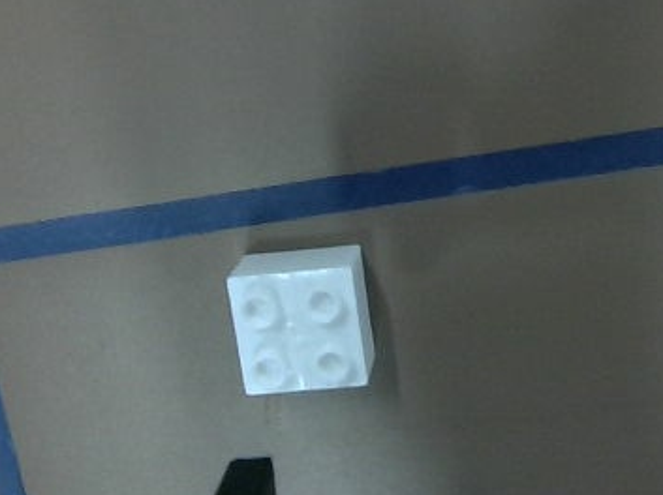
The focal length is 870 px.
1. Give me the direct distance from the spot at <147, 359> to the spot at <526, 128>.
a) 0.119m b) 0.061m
a
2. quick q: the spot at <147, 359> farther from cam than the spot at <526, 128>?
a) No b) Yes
b
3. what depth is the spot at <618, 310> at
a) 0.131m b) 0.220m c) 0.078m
b
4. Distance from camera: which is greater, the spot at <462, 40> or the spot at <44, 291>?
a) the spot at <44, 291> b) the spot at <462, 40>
a
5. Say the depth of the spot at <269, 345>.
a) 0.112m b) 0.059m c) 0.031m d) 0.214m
d
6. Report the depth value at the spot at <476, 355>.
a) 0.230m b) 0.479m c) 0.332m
a
